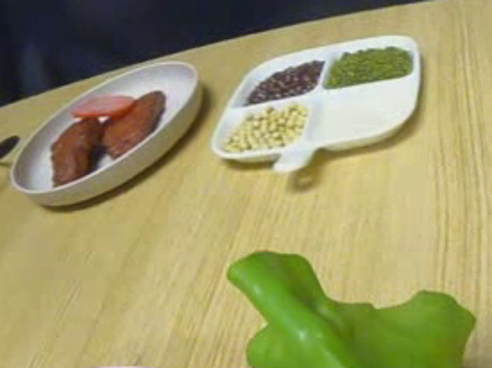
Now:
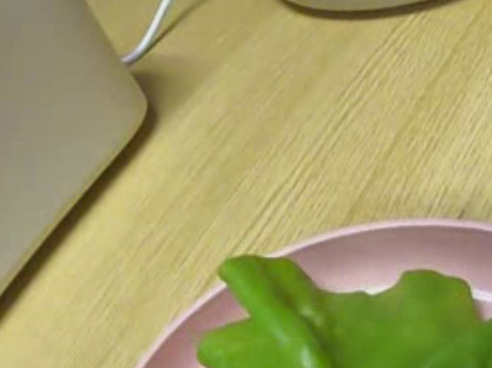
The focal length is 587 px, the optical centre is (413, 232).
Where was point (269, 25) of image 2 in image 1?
[26, 226]
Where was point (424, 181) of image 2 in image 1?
[118, 337]
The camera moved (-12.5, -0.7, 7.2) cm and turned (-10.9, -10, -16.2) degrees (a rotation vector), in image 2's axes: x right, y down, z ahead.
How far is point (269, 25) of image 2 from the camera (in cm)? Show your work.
Same point in image 1: (26, 226)
Lens distortion: too large to triangulate
Depth by eye ≈ 39.2 cm
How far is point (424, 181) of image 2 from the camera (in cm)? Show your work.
Same point in image 1: (118, 337)
Lens distortion: too large to triangulate
Depth by eye ≈ 26.4 cm
